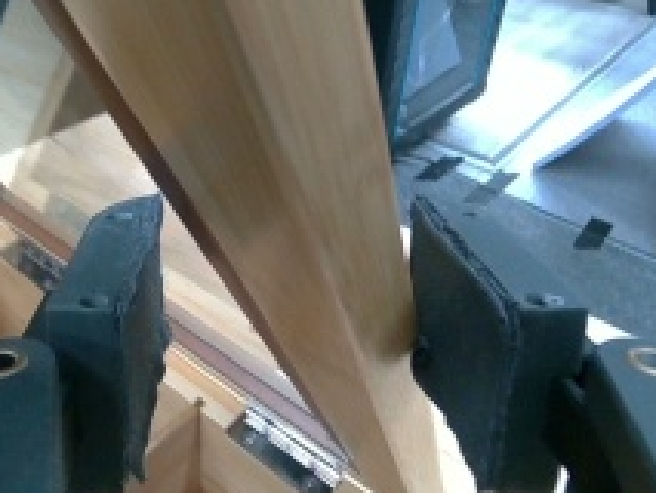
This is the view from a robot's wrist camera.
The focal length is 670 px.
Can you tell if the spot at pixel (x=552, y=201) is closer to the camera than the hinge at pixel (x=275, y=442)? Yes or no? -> no
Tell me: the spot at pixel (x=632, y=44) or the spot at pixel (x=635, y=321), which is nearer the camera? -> the spot at pixel (x=635, y=321)
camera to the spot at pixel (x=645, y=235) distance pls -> 1.68 m
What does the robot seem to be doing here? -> Opening or closing a wooden drawer or door
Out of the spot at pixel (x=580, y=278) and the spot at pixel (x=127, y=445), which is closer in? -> the spot at pixel (x=127, y=445)
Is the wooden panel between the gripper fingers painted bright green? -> No, it's light brown wood.
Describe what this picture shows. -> Two dark gripper fingers are on either side of the edge of a light wooden panel on a piece of furniture, with dark tape pieces on the grey floor behind.
